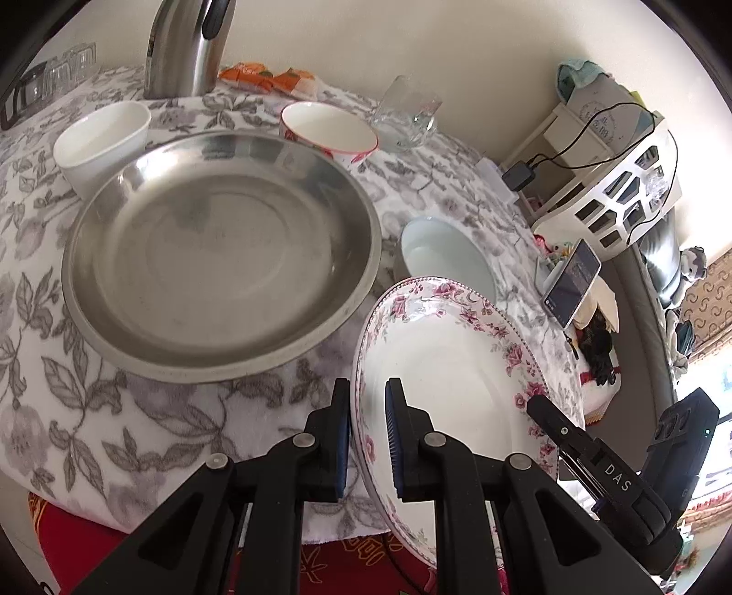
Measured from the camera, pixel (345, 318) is fifteen centimetres away.
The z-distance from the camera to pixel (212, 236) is nineteen centimetres.
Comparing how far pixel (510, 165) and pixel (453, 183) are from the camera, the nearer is pixel (453, 183).
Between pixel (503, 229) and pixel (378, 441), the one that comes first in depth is pixel (378, 441).
